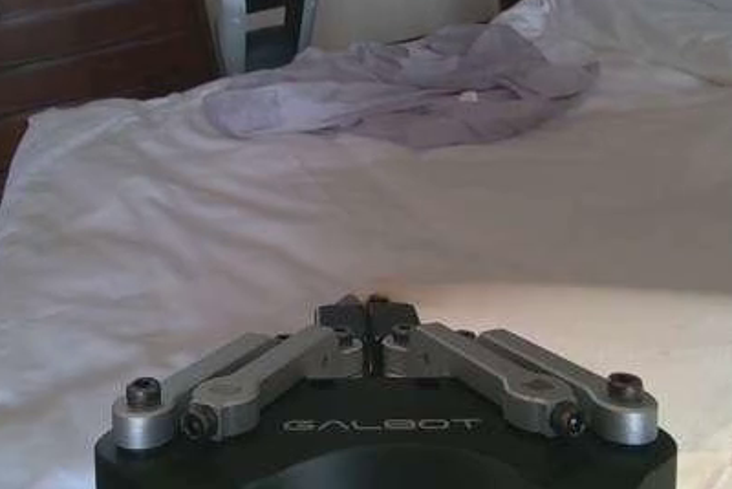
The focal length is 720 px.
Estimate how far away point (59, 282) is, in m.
0.80
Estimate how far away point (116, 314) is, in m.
0.72
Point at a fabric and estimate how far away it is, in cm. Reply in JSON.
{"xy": [471, 85], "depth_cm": 110.9}
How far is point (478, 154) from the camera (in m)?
0.97
